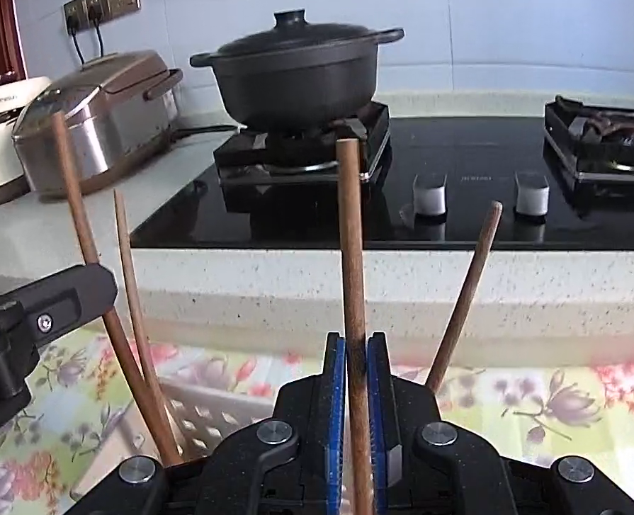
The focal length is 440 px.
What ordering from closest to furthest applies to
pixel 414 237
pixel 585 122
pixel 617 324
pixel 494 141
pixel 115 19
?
pixel 617 324 → pixel 414 237 → pixel 585 122 → pixel 494 141 → pixel 115 19

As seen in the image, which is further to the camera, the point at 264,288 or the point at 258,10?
the point at 258,10

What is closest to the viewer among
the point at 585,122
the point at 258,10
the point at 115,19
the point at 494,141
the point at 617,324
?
the point at 617,324

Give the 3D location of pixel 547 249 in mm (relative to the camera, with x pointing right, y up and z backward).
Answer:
(203, 6, -349)

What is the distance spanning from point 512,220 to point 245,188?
0.335m

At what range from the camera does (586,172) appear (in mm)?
442

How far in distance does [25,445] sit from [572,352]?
542mm

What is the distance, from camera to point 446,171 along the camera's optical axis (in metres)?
0.520

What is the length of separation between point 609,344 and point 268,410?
30.3cm

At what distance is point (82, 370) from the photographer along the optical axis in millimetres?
449

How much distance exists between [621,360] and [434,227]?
0.740 ft

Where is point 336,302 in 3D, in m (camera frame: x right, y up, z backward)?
(0.015, -0.035, -0.344)

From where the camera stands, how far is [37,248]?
1.758 feet

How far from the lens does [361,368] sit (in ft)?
0.409

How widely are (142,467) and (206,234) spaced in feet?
1.367

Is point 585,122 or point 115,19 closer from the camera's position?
point 585,122

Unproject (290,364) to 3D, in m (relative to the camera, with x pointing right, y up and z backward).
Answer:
(-0.027, -0.104, -0.419)

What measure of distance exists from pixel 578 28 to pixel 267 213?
67.9 cm

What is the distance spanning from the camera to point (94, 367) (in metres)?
0.451

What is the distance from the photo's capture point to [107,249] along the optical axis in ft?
1.599

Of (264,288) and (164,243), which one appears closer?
(264,288)

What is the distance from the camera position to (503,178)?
48.1cm

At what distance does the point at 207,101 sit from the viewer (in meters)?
0.922
